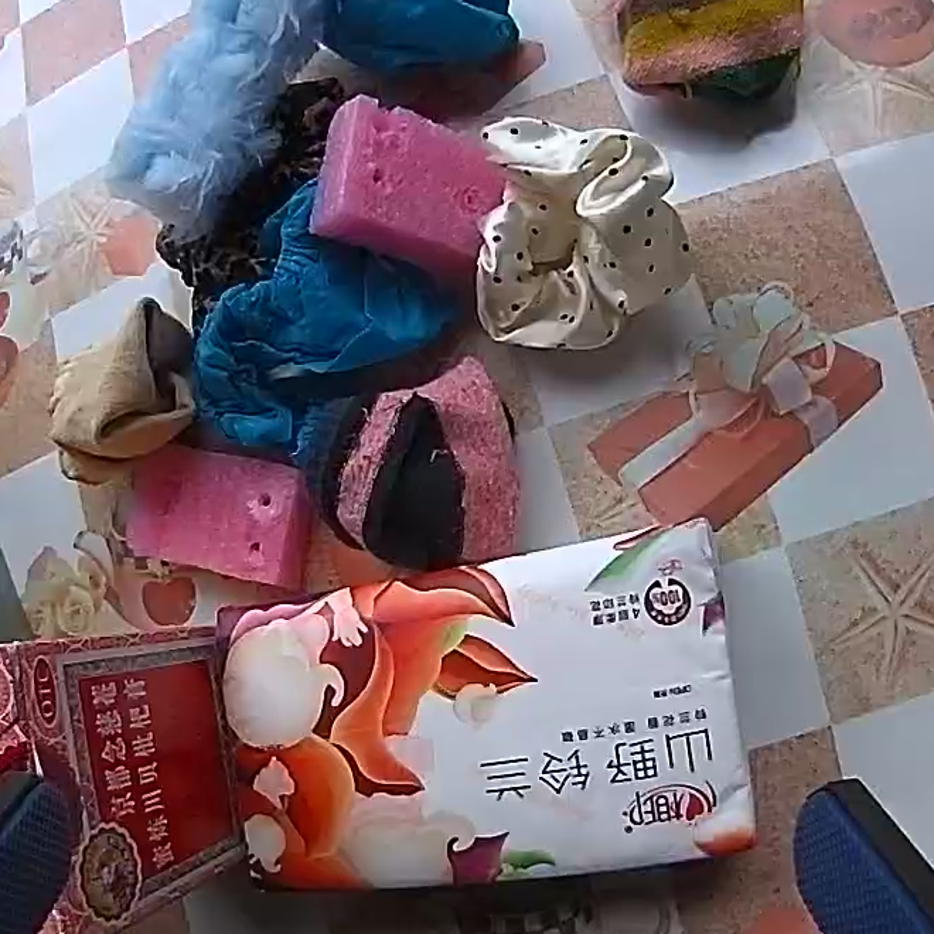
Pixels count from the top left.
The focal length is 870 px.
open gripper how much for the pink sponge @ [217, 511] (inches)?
1.7
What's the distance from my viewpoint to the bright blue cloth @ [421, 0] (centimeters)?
27.0
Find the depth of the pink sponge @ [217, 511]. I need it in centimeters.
31.1
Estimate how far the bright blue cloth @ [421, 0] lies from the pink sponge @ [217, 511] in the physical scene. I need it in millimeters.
201
